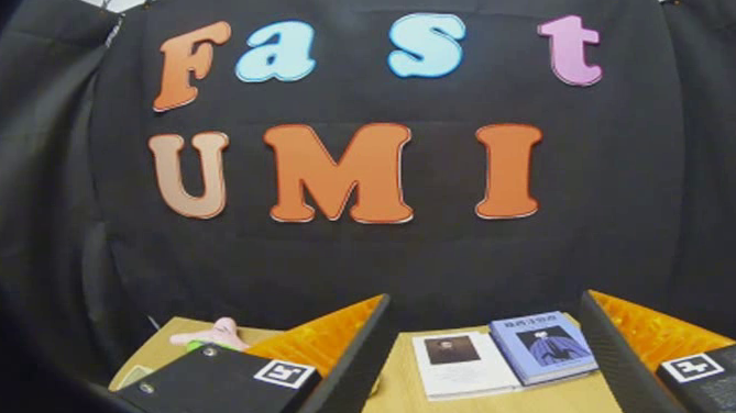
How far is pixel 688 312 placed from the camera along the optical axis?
2.263 feet

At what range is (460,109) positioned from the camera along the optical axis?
74.5 cm

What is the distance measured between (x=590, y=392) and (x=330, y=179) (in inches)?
29.25

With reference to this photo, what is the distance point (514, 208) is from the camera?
2.538 feet

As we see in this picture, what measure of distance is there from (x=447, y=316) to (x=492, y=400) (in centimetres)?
31.2

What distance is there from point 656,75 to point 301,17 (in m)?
0.929

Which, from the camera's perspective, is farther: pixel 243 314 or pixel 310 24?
pixel 243 314

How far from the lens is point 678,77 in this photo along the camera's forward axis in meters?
0.634

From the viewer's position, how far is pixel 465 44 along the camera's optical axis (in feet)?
2.335

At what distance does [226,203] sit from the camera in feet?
2.857

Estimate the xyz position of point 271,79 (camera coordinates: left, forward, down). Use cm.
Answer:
(25.0, 79.2, -32.8)

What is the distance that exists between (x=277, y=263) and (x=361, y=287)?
0.719ft

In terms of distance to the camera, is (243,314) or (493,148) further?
(243,314)

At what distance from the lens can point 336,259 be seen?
857 millimetres

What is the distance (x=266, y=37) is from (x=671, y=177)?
113.1 centimetres

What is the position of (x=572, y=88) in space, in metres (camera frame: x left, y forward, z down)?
(-0.462, 0.695, -0.319)

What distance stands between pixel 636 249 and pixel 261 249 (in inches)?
38.35

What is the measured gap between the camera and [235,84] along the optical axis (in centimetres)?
80.6

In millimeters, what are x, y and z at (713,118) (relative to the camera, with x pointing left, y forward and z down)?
(-823, 550, -242)

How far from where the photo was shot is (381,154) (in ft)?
2.590
